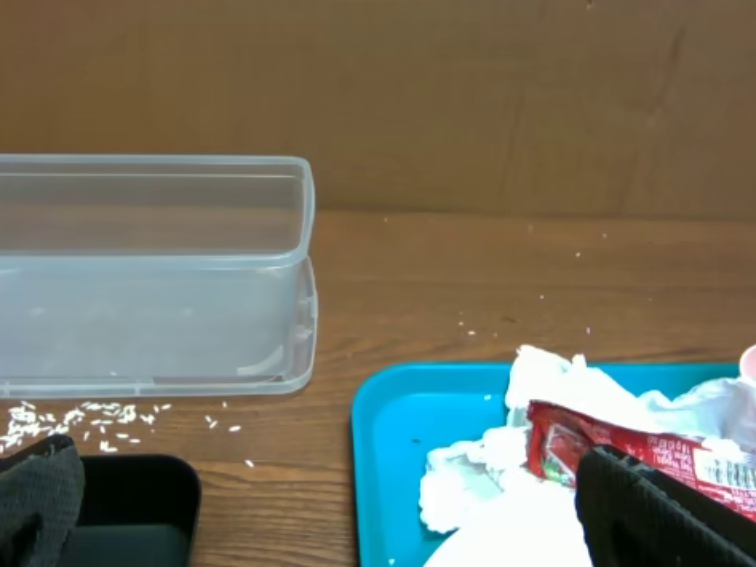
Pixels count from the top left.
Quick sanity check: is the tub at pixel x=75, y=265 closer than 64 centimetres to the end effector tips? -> Yes
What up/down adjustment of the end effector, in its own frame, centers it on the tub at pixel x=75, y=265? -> Down 5.2 centimetres
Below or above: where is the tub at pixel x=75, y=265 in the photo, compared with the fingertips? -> Above
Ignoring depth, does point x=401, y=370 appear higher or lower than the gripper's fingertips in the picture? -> Higher
